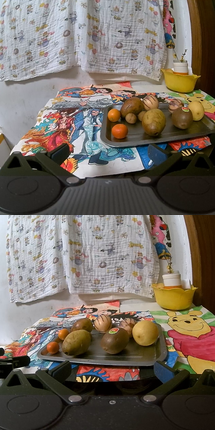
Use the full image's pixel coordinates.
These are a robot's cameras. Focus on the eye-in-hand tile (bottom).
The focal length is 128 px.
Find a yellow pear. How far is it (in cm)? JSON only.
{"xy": [145, 333], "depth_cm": 25.1}
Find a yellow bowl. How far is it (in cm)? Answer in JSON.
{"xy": [174, 298], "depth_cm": 44.0}
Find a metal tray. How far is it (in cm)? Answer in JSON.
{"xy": [145, 357], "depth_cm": 24.2}
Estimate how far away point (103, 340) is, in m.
0.254
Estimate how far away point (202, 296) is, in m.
0.458
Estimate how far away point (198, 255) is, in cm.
39.1
